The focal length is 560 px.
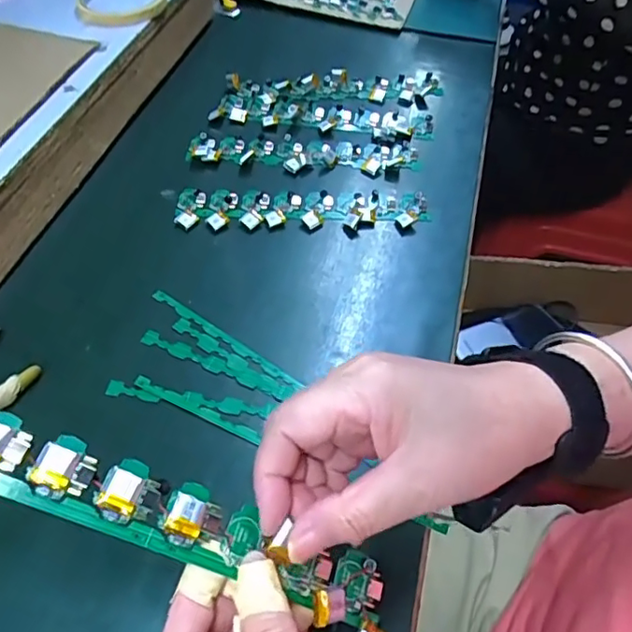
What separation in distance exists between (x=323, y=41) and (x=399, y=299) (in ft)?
1.444

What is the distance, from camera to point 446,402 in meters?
0.229

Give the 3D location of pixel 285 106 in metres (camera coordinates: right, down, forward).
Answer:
(-0.032, -0.219, 0.581)

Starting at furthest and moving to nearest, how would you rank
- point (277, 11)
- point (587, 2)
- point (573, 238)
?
point (573, 238) → point (277, 11) → point (587, 2)

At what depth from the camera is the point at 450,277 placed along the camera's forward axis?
1.474ft

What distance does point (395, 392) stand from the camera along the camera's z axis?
0.745ft

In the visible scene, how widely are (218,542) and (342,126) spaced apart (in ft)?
1.461

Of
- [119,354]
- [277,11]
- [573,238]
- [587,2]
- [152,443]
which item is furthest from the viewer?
[573,238]

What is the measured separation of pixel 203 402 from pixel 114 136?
0.981 feet

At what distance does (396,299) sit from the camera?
441mm

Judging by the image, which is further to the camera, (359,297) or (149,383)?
(359,297)

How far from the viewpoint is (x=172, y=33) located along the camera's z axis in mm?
610

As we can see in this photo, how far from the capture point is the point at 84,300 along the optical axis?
0.440m

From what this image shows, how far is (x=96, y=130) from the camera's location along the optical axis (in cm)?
50.4

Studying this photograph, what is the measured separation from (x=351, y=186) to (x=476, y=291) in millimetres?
269

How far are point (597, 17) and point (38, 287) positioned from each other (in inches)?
24.55

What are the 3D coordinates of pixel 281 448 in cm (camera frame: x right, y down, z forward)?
(-1.4, 5.6, 23.6)

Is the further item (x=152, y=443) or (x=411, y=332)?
(x=411, y=332)

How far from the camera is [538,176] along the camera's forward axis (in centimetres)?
82.4

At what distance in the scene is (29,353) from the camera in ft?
1.304

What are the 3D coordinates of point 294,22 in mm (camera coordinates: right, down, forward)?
(-28, -373, 710)

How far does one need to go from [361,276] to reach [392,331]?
5.7cm
